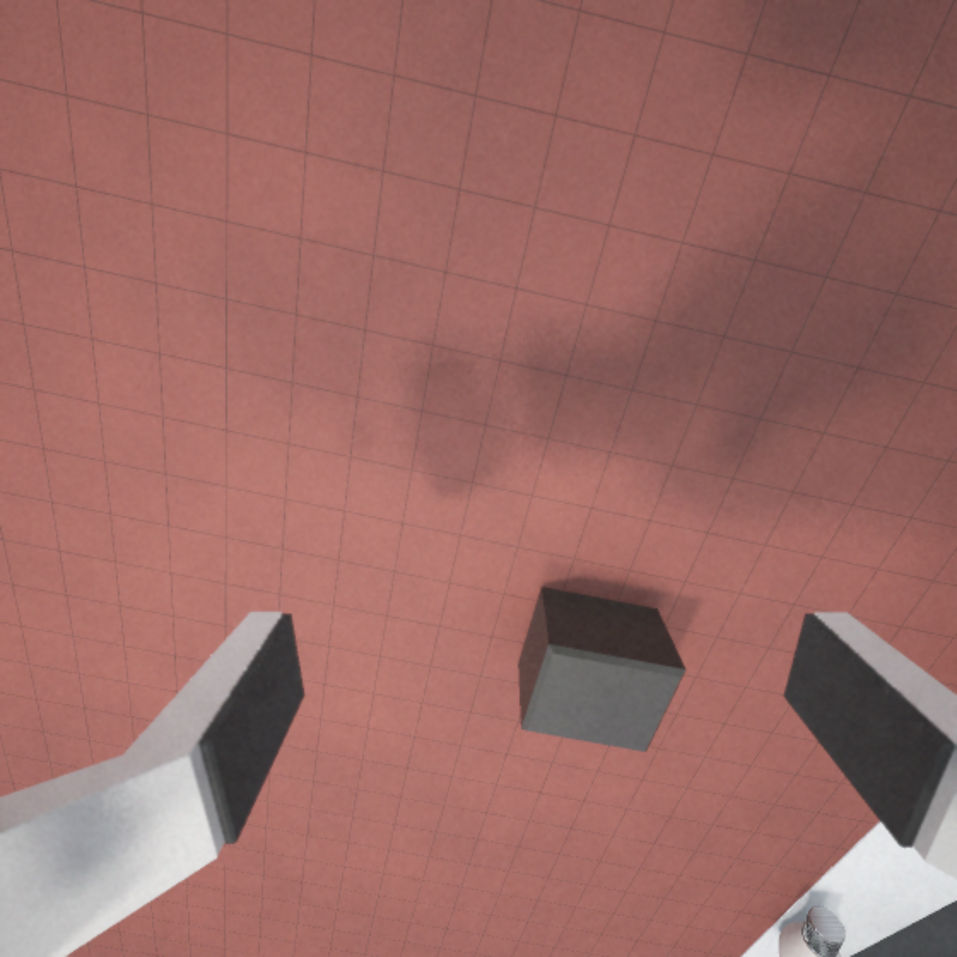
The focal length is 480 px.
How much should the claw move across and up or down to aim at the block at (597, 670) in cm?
1.8 right, 3.1 down
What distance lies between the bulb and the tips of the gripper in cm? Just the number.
21.3
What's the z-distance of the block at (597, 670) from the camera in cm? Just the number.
11.9
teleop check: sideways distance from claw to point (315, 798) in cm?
7.5 left
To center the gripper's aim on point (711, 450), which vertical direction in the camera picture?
up
